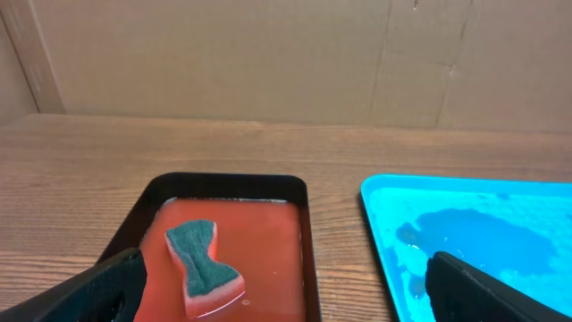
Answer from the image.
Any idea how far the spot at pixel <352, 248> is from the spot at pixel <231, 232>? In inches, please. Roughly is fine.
About 5 inches.
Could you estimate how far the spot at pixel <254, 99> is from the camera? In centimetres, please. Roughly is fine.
About 61 centimetres.
